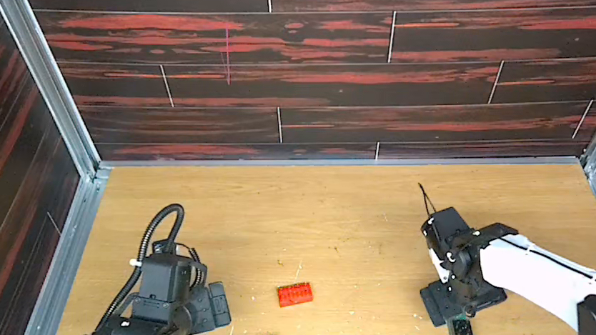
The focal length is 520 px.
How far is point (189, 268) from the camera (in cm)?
68.6
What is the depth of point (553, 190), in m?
1.18
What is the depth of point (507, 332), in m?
0.96
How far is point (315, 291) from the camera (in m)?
1.01
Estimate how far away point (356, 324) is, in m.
0.97
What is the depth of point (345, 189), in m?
1.18
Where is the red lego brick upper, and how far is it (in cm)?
(288, 295), 98.6 cm
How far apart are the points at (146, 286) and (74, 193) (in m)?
0.68
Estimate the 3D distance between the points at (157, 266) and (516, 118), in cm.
87.1
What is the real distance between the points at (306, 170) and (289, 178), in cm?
5.2
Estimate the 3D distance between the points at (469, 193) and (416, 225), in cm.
16.1
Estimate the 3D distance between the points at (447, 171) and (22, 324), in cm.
93.9
